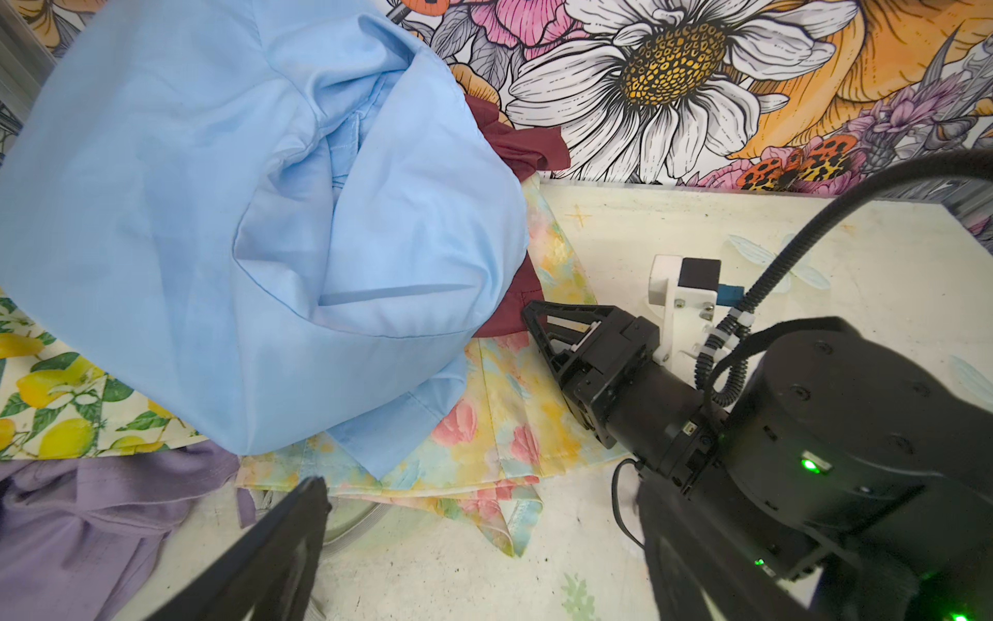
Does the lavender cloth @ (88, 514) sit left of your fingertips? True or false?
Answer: true
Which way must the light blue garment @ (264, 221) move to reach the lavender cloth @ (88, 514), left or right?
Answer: left
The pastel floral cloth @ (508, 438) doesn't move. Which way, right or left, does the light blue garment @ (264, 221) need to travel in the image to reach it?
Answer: right
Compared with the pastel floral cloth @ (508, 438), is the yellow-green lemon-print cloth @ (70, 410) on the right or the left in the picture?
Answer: left
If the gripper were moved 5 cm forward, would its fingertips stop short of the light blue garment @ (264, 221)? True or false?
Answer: true
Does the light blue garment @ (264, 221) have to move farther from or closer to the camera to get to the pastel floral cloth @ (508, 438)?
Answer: farther
